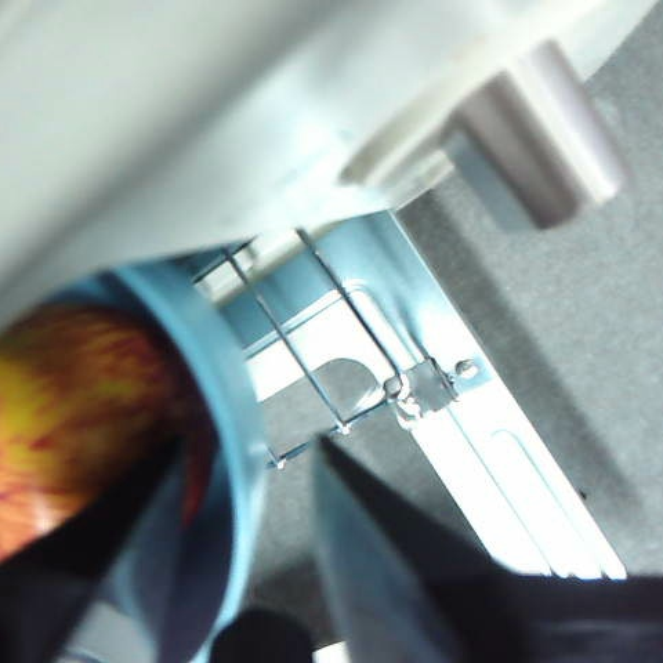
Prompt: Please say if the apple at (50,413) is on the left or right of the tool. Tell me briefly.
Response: Relative to my fingers, the apple at (50,413) is on my left.

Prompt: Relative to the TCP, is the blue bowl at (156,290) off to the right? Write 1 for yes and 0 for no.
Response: 0

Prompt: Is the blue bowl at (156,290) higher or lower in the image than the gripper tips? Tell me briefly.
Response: In the image, the blue bowl at (156,290) appears higher than the gripper tips.

